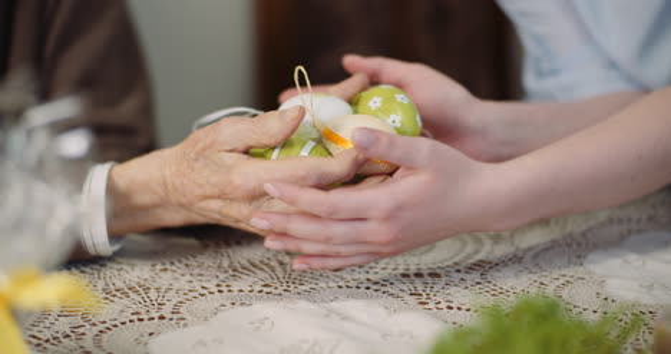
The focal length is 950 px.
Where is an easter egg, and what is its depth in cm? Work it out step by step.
Location: (291, 149)
Edge pixels: (250, 152), (324, 148)
Apparent size = sqrt((324 - 250)**2 + (152 - 148)**2) = 74 px
Actual size ~ 5.5 cm
Distance = focal length * actual size / apparent size = 950 * 5.5 / 74 = 70.6 cm
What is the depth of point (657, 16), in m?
0.887
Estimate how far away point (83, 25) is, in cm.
95.3
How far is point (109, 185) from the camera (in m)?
0.761
